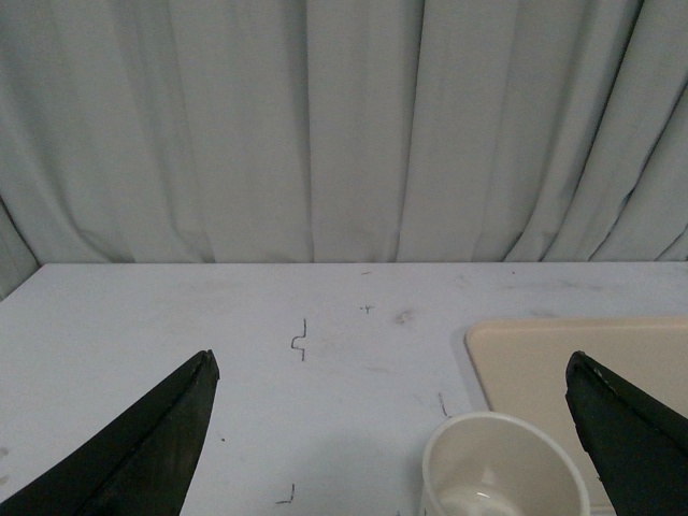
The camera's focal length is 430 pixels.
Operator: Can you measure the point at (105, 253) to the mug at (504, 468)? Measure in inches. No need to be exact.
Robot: 23 inches.
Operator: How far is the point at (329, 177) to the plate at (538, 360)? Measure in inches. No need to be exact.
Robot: 12 inches.
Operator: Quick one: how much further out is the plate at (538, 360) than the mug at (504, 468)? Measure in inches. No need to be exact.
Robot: 6 inches.
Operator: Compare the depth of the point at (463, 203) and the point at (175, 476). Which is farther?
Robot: The point at (463, 203).
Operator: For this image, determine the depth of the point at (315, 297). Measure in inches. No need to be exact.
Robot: 22 inches.
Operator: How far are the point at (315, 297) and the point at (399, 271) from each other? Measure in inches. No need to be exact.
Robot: 5 inches.
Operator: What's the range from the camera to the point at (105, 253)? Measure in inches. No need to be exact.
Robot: 24 inches.
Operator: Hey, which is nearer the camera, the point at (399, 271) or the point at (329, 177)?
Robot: The point at (329, 177).
